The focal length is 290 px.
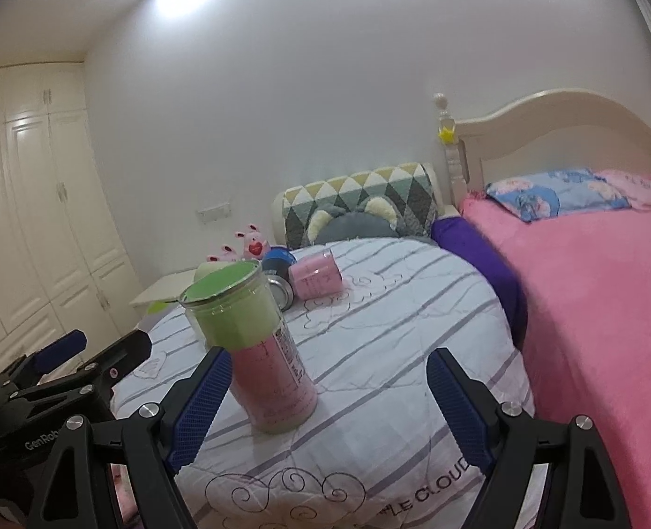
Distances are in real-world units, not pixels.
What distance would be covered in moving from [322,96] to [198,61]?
0.770m

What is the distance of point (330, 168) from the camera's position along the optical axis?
1.331 meters

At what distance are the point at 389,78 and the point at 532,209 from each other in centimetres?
83.2

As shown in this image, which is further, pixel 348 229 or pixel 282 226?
pixel 282 226

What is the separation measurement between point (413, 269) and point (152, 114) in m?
1.799

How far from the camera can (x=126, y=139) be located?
1472mm

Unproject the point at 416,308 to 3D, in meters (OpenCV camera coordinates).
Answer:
(0.106, 0.051, 0.322)

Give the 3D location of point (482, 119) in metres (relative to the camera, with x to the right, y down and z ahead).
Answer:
(0.698, -0.658, 1.038)

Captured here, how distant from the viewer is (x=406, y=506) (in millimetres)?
148

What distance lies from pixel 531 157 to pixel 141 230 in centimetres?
237.7

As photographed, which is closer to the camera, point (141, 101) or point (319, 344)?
point (319, 344)

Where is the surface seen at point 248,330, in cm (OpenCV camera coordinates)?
(-5.1, 4.3, 18.3)

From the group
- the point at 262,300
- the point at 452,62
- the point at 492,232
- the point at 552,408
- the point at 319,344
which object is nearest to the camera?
the point at 262,300

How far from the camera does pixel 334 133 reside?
1.259 meters

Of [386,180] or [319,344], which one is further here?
[386,180]

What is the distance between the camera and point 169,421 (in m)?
0.064

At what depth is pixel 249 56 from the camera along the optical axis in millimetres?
1158

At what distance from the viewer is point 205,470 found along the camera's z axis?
17.6 centimetres

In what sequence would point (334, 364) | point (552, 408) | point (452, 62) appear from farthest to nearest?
point (452, 62) → point (552, 408) → point (334, 364)

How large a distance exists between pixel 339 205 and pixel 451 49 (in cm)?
93.9

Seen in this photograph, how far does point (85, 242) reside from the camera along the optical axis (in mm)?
1477

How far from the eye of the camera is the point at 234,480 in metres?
0.167

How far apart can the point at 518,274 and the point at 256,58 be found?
57.24 inches
